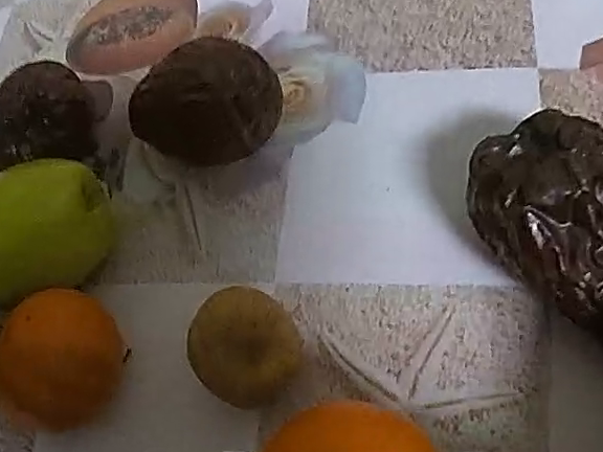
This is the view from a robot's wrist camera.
<question>Which way, left or right, should the brownish round fruit at 245,341 be dragged across the image to reach the small green fruit at 36,228?</question>
<answer>left</answer>
<question>Starting at the brownish round fruit at 245,341 in the picture, would you move down or up to reach the small green fruit at 36,228?</question>
<answer>up</answer>
<question>Is the brownish round fruit at 245,341 narrower than a width of 2 inches? Write 1 for yes and 0 for no.</question>
<answer>1</answer>
